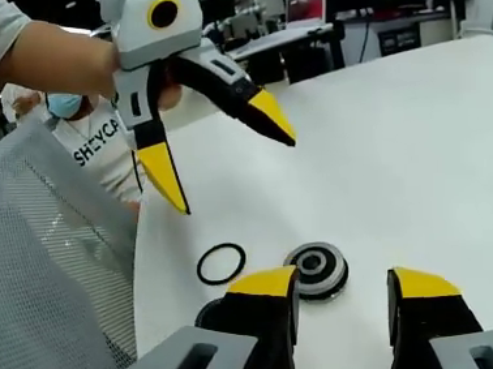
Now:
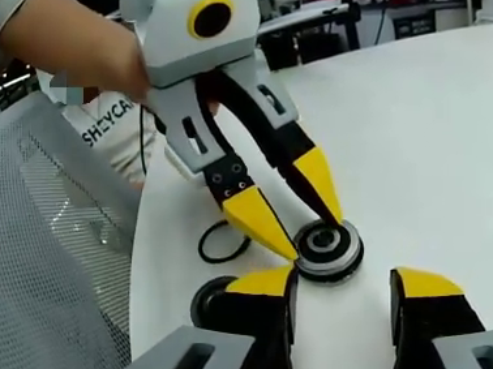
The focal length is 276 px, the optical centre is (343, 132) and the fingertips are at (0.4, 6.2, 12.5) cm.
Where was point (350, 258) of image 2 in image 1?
[336, 278]
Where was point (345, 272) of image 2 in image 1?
[332, 290]
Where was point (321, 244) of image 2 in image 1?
[309, 267]
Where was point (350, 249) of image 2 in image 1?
[335, 271]
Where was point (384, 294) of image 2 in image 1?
[370, 309]
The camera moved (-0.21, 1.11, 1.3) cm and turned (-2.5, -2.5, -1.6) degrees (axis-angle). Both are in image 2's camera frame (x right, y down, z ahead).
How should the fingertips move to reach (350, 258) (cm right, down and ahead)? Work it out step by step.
Same point in image 1: (336, 278)
Lens distortion: too large to triangulate
Depth ≈ 13.8 cm
Right of the camera ≈ 0.3 cm
Down from the camera ≈ 6.8 cm
From the fingertips = (right, down, depth) - fingertips = (0.3, 6.8, 13.8) - (0.4, 6.2, 12.5) = (-0.1, 0.6, 1.3) cm
Would the fingertips close on that exact spot? maybe
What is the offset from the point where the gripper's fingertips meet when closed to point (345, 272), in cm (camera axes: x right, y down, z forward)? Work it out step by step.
Same point in image 1: (332, 290)
Lens distortion: too large to triangulate
Depth ≈ 13.6 cm
Right of the camera ≈ 0.1 cm
Down from the camera ≈ 7.6 cm
From the fingertips = (right, down, depth) - fingertips = (0.1, 7.6, 13.6) - (0.4, 6.2, 12.5) = (-0.3, 1.4, 1.1) cm
Would the fingertips close on that exact spot? maybe
